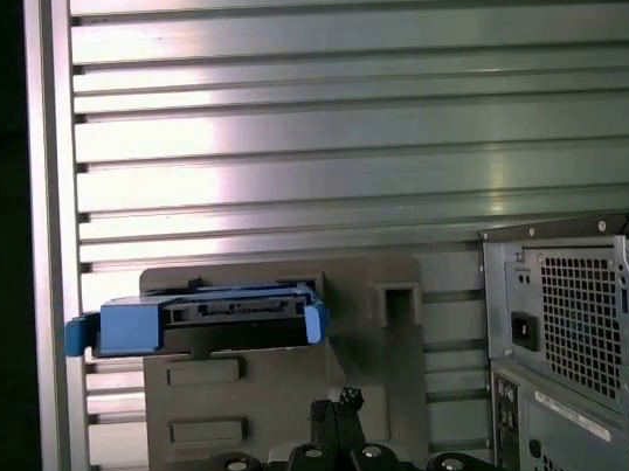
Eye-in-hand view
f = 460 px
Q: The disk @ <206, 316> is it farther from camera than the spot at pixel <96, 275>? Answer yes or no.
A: No.
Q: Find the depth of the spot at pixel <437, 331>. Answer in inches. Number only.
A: 14.6
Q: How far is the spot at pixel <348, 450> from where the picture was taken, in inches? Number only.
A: 4.9
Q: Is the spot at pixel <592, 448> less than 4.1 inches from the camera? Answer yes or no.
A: No.
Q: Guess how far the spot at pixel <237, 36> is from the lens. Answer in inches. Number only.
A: 14.7
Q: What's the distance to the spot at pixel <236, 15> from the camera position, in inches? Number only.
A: 14.8
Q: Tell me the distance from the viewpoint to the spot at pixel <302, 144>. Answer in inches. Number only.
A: 14.7
